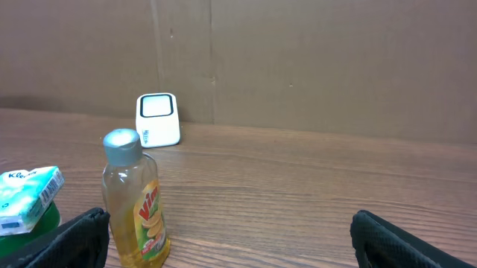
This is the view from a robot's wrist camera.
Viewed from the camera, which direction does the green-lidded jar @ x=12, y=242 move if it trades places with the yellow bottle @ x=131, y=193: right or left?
Right
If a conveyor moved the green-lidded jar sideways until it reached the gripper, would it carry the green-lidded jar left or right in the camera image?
Right
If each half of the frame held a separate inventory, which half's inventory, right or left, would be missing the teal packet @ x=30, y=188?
Right
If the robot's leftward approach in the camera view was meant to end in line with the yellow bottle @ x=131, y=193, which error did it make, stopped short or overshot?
Stopped short
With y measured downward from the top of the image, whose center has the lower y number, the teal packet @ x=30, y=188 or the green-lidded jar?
The teal packet
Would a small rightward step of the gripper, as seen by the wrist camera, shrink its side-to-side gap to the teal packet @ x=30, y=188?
No
